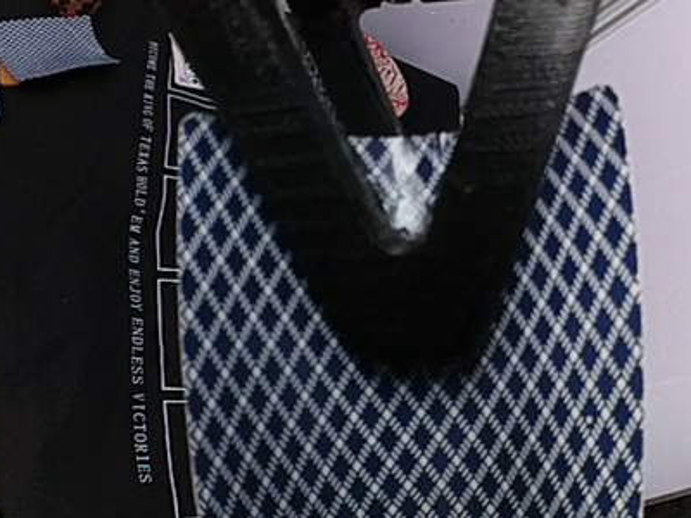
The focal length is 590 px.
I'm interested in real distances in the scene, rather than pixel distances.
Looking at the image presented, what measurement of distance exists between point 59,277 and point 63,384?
62 mm

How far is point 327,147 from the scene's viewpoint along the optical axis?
2.31 inches

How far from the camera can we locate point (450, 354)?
57mm

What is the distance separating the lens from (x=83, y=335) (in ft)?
1.024

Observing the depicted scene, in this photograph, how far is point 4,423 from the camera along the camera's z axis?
26.3 cm

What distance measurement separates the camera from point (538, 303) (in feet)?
0.182

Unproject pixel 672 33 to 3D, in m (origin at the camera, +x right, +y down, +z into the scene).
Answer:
(0.365, -0.258, 0.559)

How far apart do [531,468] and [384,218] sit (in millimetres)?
30

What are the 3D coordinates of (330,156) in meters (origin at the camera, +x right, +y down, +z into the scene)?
(-0.002, -0.010, 0.059)

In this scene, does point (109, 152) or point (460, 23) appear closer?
point (109, 152)

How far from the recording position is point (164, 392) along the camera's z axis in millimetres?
330

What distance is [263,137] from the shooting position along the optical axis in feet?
0.195

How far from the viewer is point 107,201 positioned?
1.173 ft

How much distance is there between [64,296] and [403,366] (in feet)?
1.008

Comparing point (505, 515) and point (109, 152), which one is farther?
point (109, 152)

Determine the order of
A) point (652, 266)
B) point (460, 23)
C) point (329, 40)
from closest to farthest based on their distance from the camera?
1. point (329, 40)
2. point (652, 266)
3. point (460, 23)

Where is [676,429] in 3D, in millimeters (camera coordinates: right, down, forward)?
(313, 167, 486)

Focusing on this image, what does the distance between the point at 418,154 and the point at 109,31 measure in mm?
432

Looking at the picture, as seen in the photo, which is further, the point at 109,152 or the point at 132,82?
the point at 132,82

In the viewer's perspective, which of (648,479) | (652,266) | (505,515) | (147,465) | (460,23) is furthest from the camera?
(460,23)

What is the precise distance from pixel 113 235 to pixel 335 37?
0.923ft

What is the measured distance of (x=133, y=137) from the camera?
1.275ft

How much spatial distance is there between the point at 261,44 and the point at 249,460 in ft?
0.135
